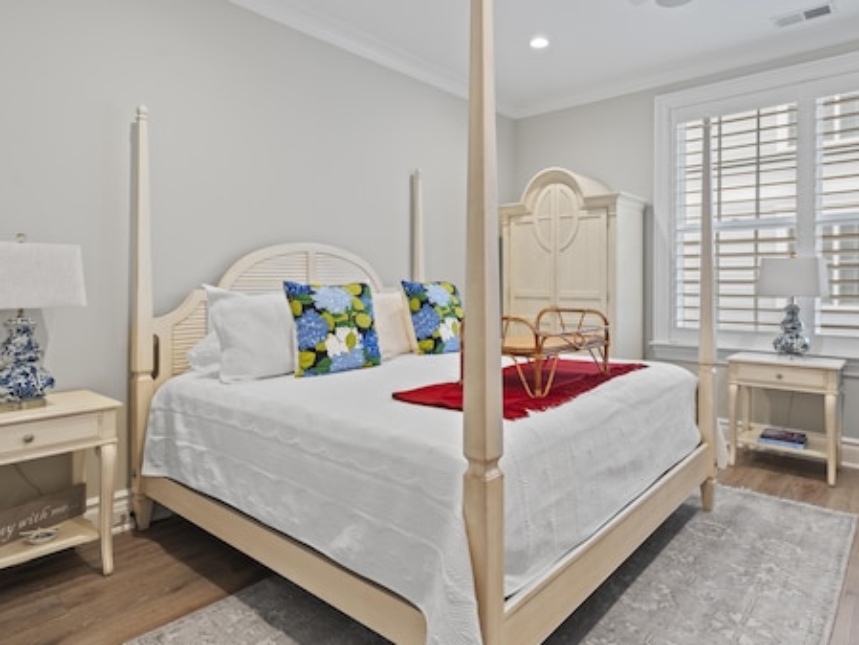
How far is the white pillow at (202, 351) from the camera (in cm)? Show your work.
Opposite edges: (210, 332), (210, 375)
Actual size ≈ 20.0 cm
Apparent size = 375 - 332 = 43 px
Focal length ≈ 580 px
Depth = focal length × actual size / apparent size = 580 × 20.0 / 43 = 269.8 cm
